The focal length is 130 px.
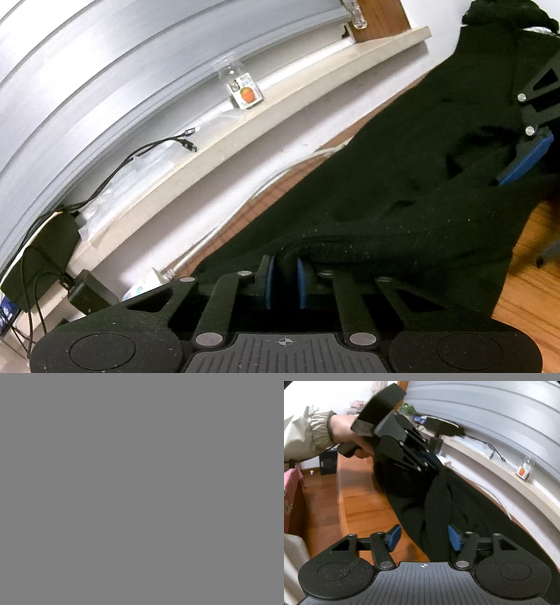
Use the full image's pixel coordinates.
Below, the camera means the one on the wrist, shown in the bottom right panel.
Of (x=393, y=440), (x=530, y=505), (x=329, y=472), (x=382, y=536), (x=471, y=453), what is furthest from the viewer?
(x=329, y=472)

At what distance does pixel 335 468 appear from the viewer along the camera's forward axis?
147.8 centimetres

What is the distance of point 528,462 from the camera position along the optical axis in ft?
0.960

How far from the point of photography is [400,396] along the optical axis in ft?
0.464

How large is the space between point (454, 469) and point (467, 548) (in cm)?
44.4

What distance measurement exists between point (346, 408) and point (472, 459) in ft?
5.283

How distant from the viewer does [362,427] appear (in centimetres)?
15.0

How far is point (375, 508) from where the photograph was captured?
0.232 metres

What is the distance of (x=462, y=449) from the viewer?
430 mm

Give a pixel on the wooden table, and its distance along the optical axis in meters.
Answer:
(361, 501), 0.236 meters

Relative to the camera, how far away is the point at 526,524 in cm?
30.5

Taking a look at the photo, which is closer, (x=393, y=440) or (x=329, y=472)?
(x=393, y=440)

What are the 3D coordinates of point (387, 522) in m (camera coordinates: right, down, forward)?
(-0.066, 0.050, 0.215)

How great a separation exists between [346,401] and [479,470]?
166.6 cm

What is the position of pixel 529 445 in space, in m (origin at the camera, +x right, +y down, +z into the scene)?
(0.355, -0.165, 0.305)

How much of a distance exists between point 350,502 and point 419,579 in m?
0.232

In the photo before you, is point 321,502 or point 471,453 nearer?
point 471,453

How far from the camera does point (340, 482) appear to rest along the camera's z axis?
264 mm
